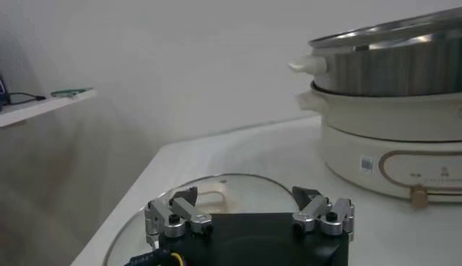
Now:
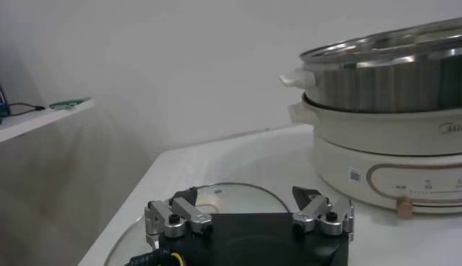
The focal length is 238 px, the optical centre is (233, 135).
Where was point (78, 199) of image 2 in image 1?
[78, 192]
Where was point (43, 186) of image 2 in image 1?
[44, 179]
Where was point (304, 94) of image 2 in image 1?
[313, 82]
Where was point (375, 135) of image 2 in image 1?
[388, 121]
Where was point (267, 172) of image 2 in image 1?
[272, 163]
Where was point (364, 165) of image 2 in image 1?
[376, 153]
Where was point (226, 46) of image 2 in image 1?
[231, 37]
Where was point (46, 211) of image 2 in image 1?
[46, 204]
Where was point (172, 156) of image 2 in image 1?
[175, 148]
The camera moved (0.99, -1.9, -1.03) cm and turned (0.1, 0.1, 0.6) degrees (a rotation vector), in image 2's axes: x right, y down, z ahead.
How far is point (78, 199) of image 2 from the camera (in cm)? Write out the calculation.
Same point in image 1: (78, 192)
Lens distortion: small
With the camera's turn undone = (78, 192) rotated by (-0.1, -0.1, -0.6) degrees = (78, 194)
Shift in y = 194 - 199 = -5 px, too small to triangulate
Estimated depth ≈ 84.1 cm
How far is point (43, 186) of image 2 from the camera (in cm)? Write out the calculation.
Same point in image 1: (44, 179)
Lens distortion: small
With the camera's turn undone = (44, 179) rotated by (-0.1, -0.1, -0.6) degrees = (44, 181)
Shift in y = 181 - 186 = -5 px, too small to triangulate
Estimated depth ≈ 82.7 cm
